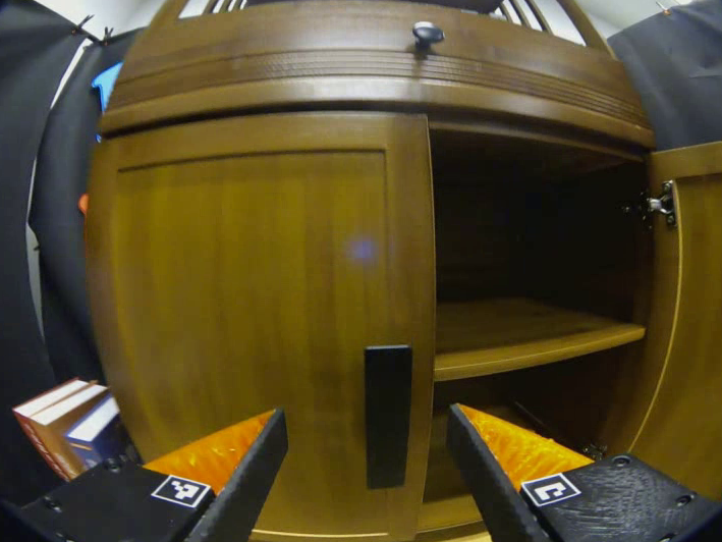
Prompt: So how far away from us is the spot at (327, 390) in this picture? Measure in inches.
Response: Approximately 8.3in

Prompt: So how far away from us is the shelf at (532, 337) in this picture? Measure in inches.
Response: Approximately 11.0in

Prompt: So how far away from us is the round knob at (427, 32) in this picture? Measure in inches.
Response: Approximately 7.2in

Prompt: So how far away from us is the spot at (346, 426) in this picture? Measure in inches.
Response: Approximately 8.4in

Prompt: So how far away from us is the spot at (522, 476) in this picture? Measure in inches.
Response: Approximately 3.0in

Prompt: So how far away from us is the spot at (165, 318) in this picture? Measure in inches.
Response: Approximately 7.7in

